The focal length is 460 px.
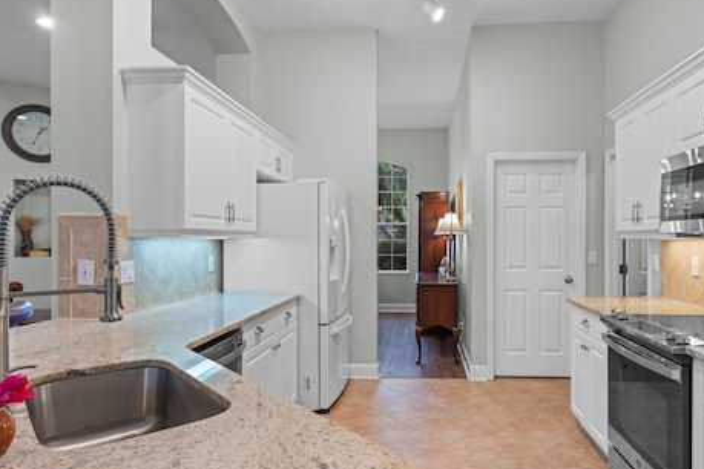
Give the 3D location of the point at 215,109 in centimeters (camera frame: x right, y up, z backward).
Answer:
(-82, 76, -290)

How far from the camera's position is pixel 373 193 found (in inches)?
171

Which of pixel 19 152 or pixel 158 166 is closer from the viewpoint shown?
pixel 158 166

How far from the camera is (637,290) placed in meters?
3.61

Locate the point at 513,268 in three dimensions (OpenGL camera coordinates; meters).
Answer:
(1.52, -0.32, -4.24)

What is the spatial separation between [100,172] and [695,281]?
3.43m

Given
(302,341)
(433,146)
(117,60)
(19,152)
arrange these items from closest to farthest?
(117,60) → (302,341) → (19,152) → (433,146)

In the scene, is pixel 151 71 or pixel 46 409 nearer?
pixel 46 409

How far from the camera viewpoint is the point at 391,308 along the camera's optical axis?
27.3 ft

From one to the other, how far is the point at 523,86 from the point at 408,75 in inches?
75.9

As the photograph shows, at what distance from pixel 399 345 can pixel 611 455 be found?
3.46 meters

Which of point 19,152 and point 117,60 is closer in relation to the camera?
point 117,60

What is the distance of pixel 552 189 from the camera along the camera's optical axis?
13.8ft

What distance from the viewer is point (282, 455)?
0.88 meters

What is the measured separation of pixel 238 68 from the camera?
14.6 ft

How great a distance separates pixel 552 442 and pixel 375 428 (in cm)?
119

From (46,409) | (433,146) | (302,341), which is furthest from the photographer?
(433,146)

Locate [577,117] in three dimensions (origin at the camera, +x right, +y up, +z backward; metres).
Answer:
(2.09, 1.09, -4.11)

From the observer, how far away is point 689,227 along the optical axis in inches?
80.5

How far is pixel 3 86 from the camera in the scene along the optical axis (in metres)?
6.27

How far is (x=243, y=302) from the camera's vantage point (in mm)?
3176

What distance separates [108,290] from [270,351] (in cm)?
141

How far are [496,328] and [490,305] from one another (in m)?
0.23
